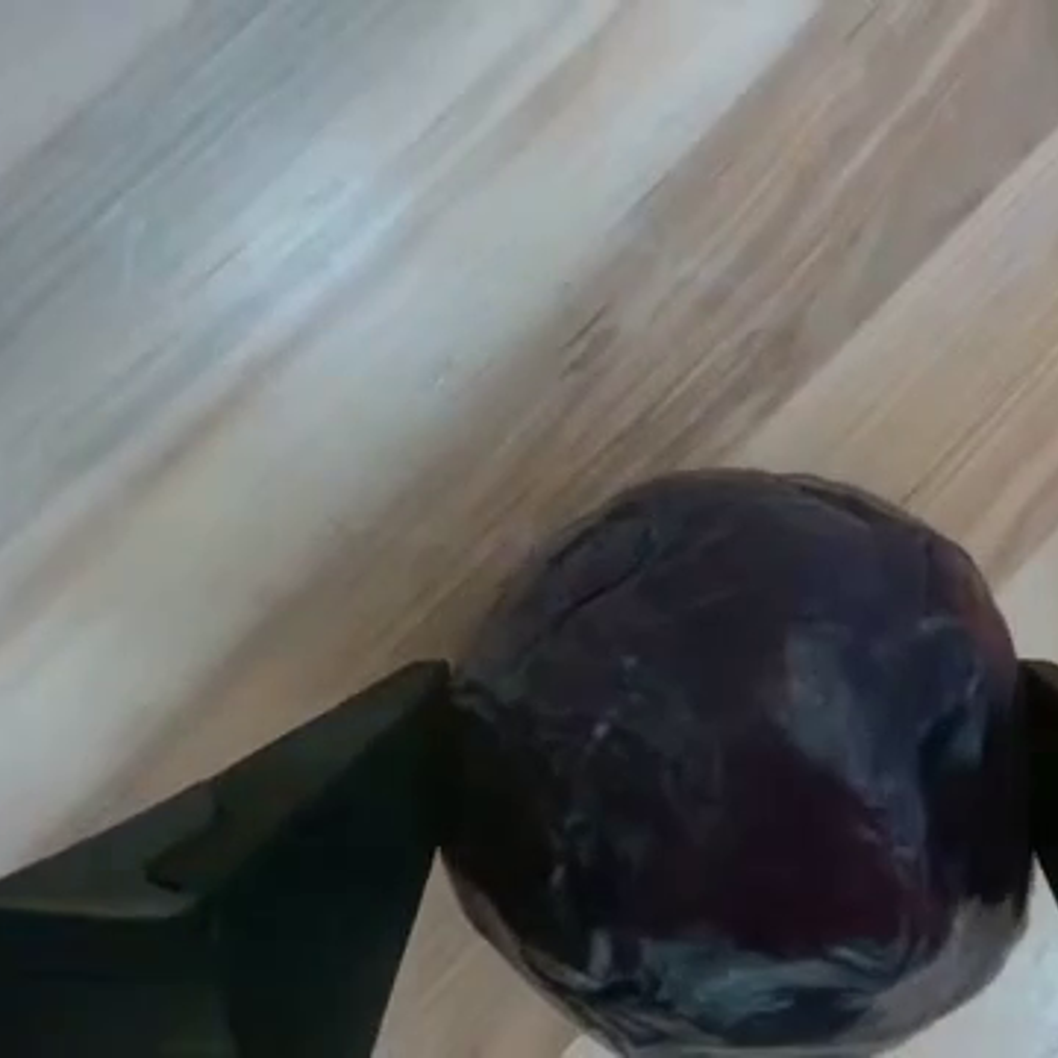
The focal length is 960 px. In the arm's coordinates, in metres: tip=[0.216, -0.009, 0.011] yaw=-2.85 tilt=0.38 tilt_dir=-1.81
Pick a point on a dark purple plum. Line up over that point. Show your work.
Dark purple plum: pixel (736, 756)
Where the gripper would land: (746, 705)
Gap right in the image ≈ -0.008 m
Gap up in the image ≈ 0.000 m
Image right, in the arm's axes = (cos(yaw), sin(yaw)) = (cos(-2.85), sin(-2.85)) = (-0.958, -0.287)
Image up, in the arm's axes = (-sin(yaw), cos(yaw)) = (0.287, -0.958)
Move = gap right × image right + gap up × image up = -0.008 × (-0.958, -0.287) + 0.000 × (0.287, -0.958) = (0.008, 0.002) m
New position = tip + move = (0.216, -0.009) + (0.008, 0.002) = (0.224, -0.007) m
Length of the move = √(0.008² + 0.002²) = 0.008 m
Already lined up (within 0.02 m)? 0.008 < 0.02, so yes
